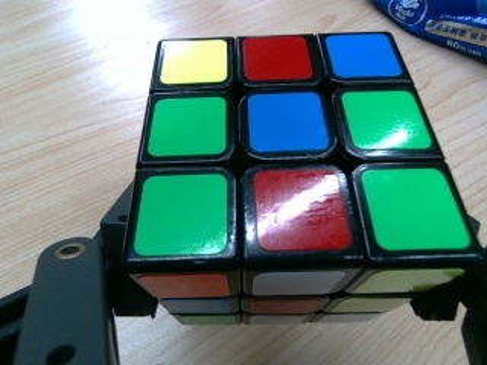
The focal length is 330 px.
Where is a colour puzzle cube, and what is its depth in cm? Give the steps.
Location: (299, 224)
Opposite edges: (135, 184), (449, 174)
Apparent span = √((449 - 135)² + (184 - 174)²) = 314 px
True span ≈ 6.3 cm
Distance = focal length × true span / apparent span = 330 × 6.3 / 314 = 6.6 cm
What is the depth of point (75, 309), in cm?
5.6
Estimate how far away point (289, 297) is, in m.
0.07
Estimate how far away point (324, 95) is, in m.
0.08
